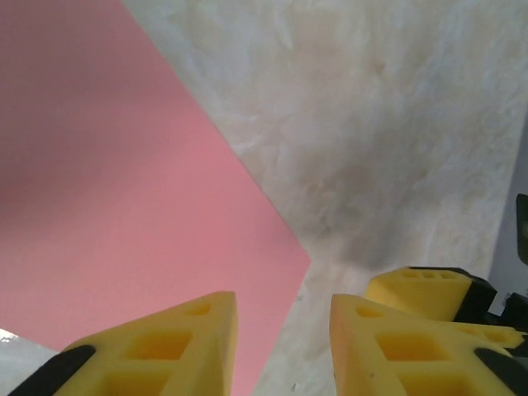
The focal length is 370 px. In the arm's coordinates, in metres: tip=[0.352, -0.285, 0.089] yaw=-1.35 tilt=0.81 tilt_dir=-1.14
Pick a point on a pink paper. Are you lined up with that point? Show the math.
Pink paper: at (128, 213)
Spot straight below the gripper: (148, 222)
Offset right in the picture ≈ -0.007 m
Offset up in the picture ≈ 0.007 m
Picture right, in the arm's axes = (cos(yaw), sin(yaw)) = (cos(-1.35), sin(-1.35)) = (0.219, -0.976)
Picture up, in the arm's axes = (-sin(yaw), cos(yaw)) = (0.976, 0.219)
Move = offset right * picture right + offset up * picture up = -0.007 * (0.219, -0.976) + 0.007 * (0.976, 0.219) = (0.005, 0.008) m
New position = tip + move = (0.352, -0.285) + (0.005, 0.008) = (0.357, -0.277) m
Distance to move = sqrt(0.005^2 + 0.008^2) = 0.009 m
Lined up (within 0.02 m)? 0.009 < 0.02, so yes
